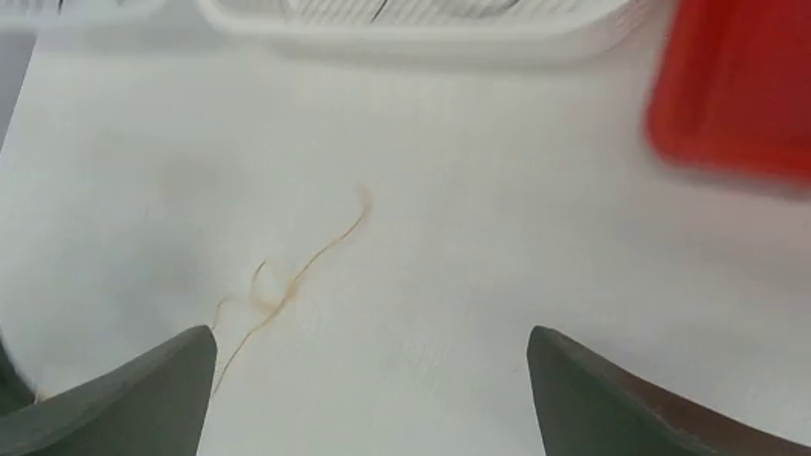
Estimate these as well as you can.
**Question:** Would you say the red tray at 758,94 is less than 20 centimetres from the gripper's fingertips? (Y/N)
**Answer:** N

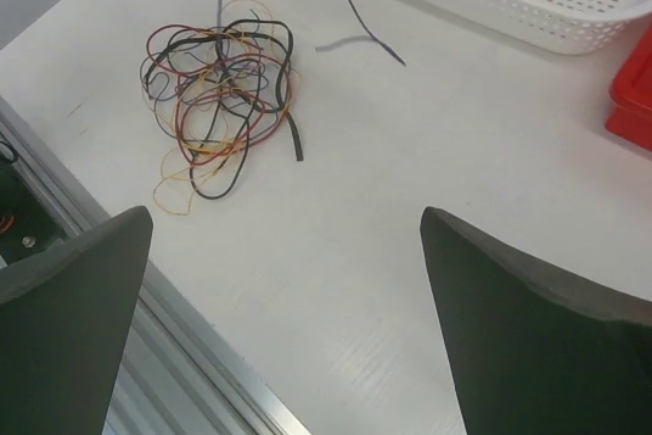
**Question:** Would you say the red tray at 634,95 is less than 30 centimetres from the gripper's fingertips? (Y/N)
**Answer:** N

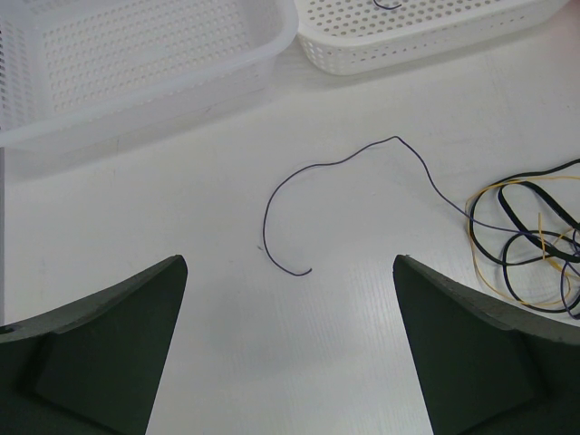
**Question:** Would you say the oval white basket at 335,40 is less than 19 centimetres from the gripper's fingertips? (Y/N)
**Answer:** N

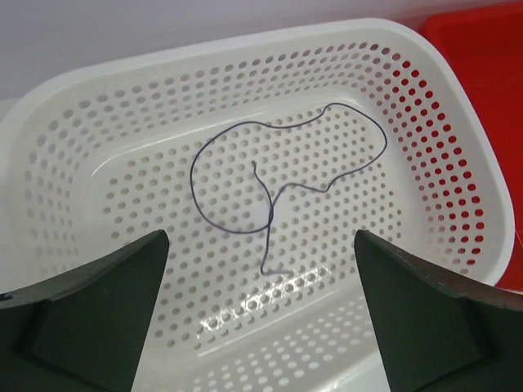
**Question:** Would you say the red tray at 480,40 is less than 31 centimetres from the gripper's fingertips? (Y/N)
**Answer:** N

